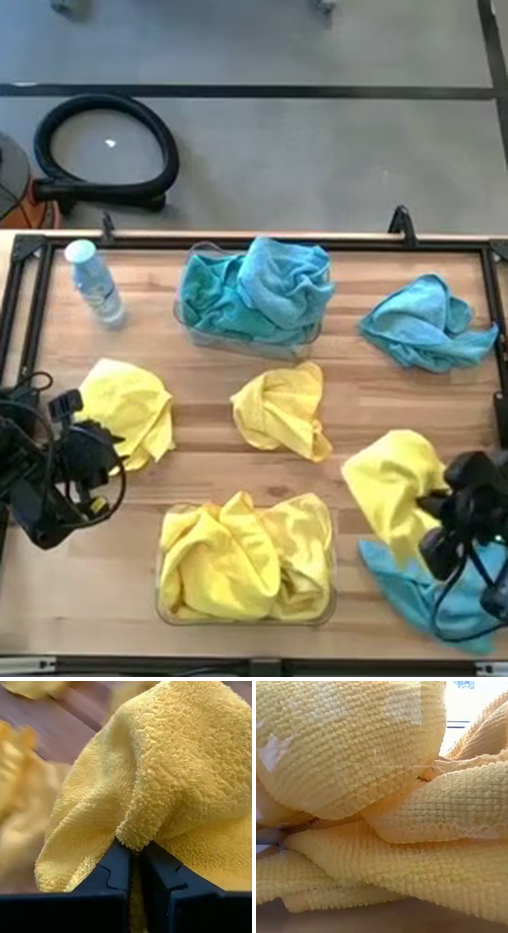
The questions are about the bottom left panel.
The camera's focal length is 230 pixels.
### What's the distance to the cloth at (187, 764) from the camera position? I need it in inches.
about 3.4in

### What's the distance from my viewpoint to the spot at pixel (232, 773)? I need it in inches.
about 3.5in

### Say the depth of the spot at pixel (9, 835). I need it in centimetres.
about 31.4cm

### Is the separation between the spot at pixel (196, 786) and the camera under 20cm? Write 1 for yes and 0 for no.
1

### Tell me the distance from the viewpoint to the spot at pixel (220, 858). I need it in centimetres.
about 9.7cm

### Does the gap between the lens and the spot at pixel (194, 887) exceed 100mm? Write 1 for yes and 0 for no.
0

